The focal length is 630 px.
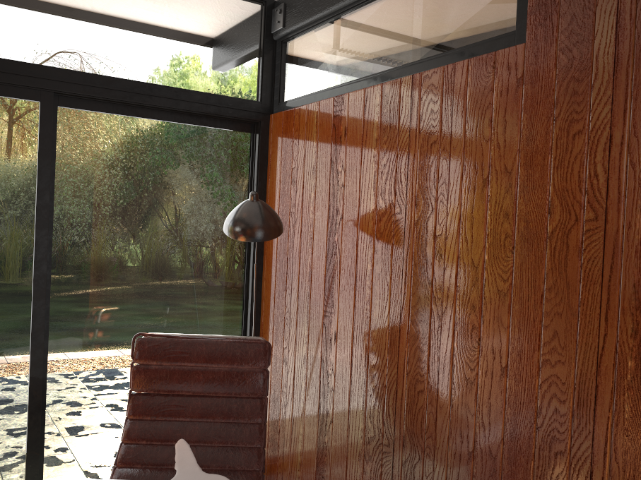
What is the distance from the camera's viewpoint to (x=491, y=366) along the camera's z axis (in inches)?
78.8

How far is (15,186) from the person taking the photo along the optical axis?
274cm

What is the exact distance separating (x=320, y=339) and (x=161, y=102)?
137 cm

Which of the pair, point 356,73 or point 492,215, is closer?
point 492,215

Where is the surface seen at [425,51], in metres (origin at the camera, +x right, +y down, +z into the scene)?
(0.40, -0.72, 2.38)

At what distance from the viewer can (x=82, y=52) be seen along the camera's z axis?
9.39 ft

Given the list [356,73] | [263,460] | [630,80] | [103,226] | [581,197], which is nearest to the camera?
[630,80]

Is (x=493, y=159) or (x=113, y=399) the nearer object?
(x=493, y=159)

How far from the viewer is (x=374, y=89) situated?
102 inches

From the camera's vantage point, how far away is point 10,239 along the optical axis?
8.97 feet

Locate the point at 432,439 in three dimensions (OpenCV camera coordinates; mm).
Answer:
(398, 707, 2217)

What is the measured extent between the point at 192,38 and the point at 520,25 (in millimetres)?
1752

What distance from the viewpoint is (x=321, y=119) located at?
292 cm

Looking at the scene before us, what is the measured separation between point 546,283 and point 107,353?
2105 mm

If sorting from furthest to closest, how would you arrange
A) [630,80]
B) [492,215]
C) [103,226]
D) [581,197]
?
[103,226], [492,215], [581,197], [630,80]

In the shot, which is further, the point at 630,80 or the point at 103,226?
the point at 103,226

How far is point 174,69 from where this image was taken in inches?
122

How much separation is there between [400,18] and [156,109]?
1.29 m

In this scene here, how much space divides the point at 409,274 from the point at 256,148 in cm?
135

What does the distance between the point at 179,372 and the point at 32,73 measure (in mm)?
1454

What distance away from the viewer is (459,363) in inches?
83.6

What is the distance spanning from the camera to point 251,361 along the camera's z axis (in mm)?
2650

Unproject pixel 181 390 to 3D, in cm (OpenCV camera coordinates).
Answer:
(-58, 63, 261)
